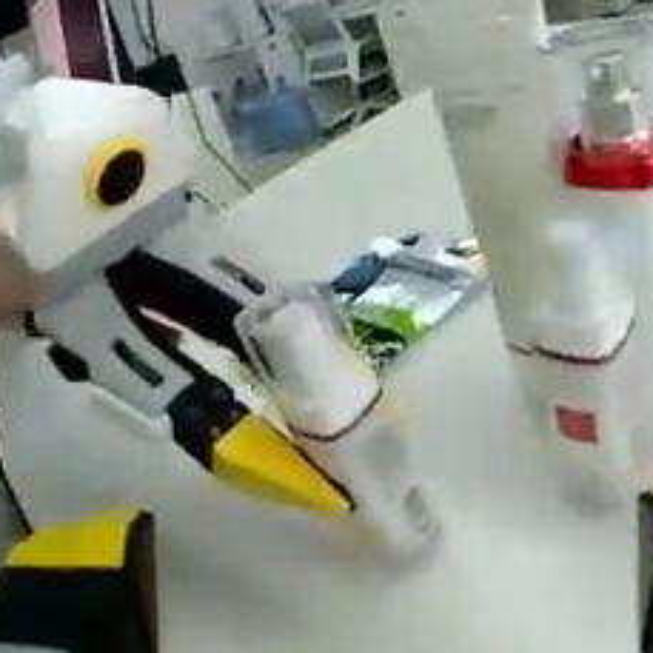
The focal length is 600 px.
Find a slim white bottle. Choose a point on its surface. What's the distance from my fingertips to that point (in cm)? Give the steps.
Where the fingertips would meet: at (444, 488), depth ~ 12.8 cm
Slim white bottle: at (326, 392), depth ~ 17.1 cm
Ahead = object depth - fingertip depth = 17.1 - 12.8 = 4.3 cm
Right of the fingertips ~ -3.1 cm
Down from the fingertips ~ -1.2 cm
Straight-line distance = sqrt(ahead**2 + right**2 + down**2) = sqrt(4.3**2 + (-3.1)**2 + (-1.2)**2) = 5.4 cm
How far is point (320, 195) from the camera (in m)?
0.632
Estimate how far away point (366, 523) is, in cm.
19.0
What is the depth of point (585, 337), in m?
0.168
